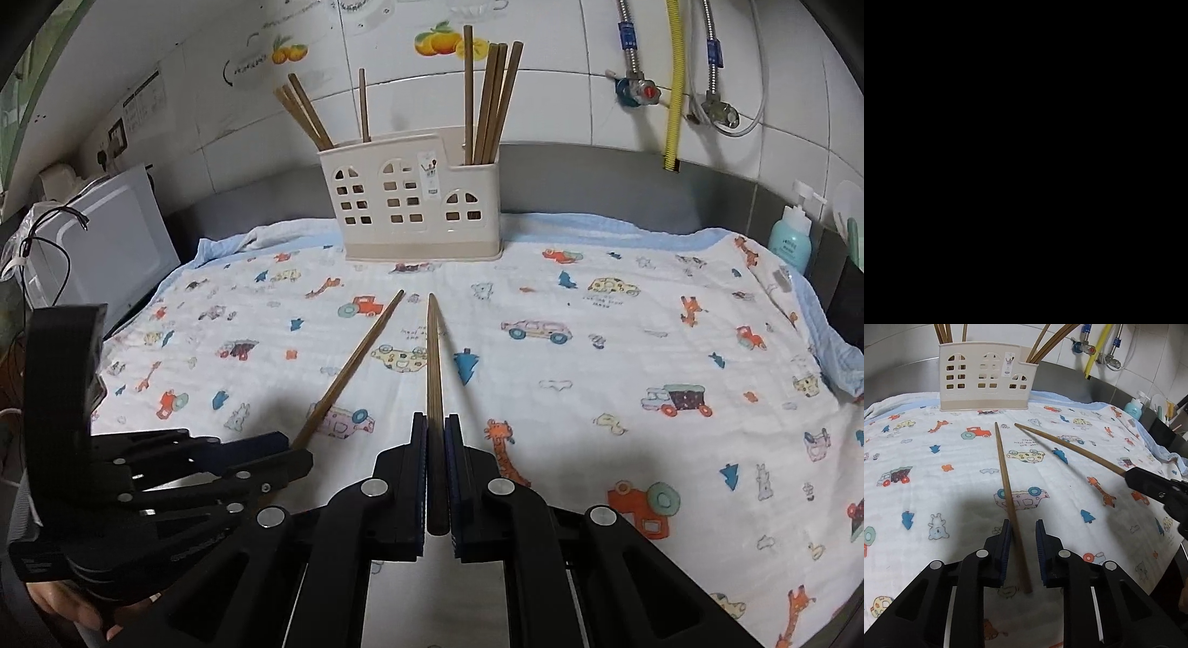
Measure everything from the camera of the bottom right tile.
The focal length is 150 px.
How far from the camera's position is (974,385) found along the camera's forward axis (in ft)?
0.755

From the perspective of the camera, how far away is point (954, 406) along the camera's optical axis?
0.825 ft

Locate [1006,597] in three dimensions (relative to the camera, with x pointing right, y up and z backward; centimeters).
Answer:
(-1.4, -8.4, -9.3)

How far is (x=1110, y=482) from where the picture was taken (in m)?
0.203

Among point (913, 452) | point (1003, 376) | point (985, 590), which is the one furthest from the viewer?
point (1003, 376)

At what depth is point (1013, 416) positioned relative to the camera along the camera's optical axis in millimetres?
271

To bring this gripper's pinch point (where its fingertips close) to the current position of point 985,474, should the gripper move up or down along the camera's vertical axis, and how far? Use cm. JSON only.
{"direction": "up", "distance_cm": 4.7}

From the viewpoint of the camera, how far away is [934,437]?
193mm

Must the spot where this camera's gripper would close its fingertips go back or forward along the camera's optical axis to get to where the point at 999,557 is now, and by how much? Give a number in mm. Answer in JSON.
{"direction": "back", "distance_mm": 56}

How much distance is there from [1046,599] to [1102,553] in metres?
0.073

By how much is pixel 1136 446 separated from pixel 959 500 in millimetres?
439

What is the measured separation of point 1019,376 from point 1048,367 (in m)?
0.189

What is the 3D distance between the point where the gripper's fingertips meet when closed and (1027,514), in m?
0.016

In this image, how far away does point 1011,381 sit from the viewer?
0.247m

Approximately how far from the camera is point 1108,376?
1.453 ft

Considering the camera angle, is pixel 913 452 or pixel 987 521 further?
pixel 913 452

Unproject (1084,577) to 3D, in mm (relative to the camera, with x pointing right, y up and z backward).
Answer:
(28, -43, -60)

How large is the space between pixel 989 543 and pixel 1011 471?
0.103 m

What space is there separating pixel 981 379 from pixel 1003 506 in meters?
0.237

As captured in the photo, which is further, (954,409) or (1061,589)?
(954,409)

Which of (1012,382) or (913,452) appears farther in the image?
(1012,382)

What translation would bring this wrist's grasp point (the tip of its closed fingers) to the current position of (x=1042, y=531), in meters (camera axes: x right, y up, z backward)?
(0.014, 0.002, 0.027)

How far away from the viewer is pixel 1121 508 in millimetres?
173

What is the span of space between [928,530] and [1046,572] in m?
0.105

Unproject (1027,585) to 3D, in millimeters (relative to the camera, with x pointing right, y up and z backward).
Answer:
(1, -77, -102)

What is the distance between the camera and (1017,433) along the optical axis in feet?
0.761

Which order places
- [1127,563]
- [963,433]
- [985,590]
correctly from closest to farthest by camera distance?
[985,590], [1127,563], [963,433]
